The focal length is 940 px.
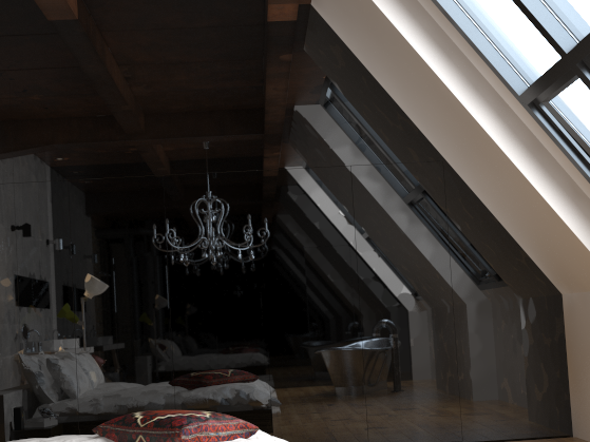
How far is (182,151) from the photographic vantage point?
6623 millimetres

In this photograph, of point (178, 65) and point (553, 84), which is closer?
point (553, 84)

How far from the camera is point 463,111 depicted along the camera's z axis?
5673mm

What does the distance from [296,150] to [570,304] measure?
2.19m

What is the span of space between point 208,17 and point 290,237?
66.0 inches

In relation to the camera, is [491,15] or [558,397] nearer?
[491,15]

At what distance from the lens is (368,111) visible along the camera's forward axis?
6.70m

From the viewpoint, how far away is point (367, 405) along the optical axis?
6.47 m

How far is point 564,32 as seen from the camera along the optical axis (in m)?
4.54

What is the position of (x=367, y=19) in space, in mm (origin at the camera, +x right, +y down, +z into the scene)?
(461, -1270, 5974)

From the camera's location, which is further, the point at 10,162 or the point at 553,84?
the point at 10,162

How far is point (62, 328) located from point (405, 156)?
8.81 ft

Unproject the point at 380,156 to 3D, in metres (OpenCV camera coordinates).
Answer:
(0.61, -0.46, 6.67)

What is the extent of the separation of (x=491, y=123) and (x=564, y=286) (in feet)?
4.91

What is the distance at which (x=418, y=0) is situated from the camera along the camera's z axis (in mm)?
5661

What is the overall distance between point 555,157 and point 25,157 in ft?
11.7

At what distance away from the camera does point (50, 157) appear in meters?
6.58

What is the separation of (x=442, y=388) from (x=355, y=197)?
4.85 ft

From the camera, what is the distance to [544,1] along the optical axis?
14.9 ft

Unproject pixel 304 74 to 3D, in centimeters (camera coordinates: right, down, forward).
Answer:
(7, -104, 672)

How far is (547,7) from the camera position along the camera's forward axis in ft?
14.9
